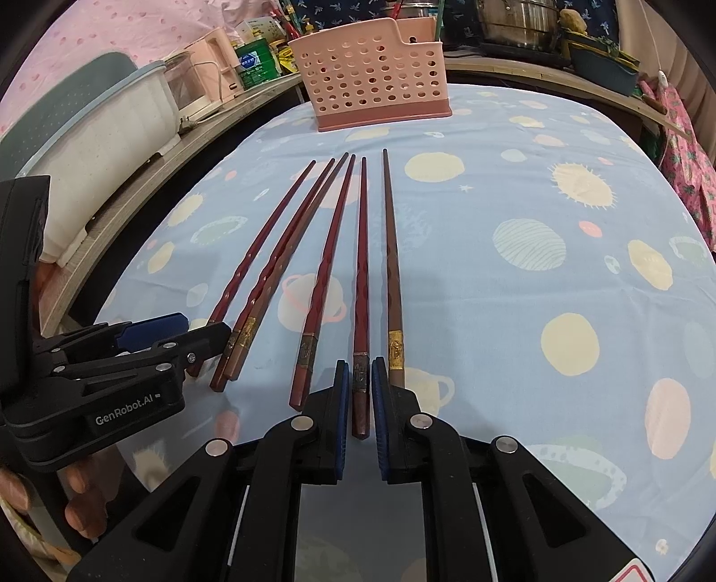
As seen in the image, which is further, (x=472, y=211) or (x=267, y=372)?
(x=472, y=211)

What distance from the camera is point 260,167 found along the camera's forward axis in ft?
1.011

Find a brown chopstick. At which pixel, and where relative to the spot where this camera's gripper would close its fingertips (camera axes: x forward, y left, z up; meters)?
[392, 269], offset (0.028, -0.017, 0.054)

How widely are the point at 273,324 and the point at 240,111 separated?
465 mm

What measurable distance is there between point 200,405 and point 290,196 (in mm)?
192

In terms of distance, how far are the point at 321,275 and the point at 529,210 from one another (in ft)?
0.496

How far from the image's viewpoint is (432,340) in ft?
0.428

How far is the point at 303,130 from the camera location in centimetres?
35.7

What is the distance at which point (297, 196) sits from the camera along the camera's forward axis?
0.778ft

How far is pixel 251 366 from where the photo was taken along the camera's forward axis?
147 millimetres

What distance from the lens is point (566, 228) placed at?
0.146 metres

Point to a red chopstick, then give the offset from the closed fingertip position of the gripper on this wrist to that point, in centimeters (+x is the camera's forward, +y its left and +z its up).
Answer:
(361, 269), offset (3.6, 0.0, 5.5)

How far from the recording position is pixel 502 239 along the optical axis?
6.06 inches

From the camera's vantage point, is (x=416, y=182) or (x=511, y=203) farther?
(x=416, y=182)

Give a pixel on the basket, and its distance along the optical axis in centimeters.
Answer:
(376, 85), 26.6 centimeters

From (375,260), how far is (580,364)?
13.1cm

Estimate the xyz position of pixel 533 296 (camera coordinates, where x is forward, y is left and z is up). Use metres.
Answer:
(0.128, -0.093, 0.002)

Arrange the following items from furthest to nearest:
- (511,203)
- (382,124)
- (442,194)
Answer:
1. (382,124)
2. (442,194)
3. (511,203)

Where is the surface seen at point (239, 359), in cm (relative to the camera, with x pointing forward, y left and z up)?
(14.9, 7.0, -3.4)

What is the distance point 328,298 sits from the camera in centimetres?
16.1

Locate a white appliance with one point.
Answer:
(108, 134)
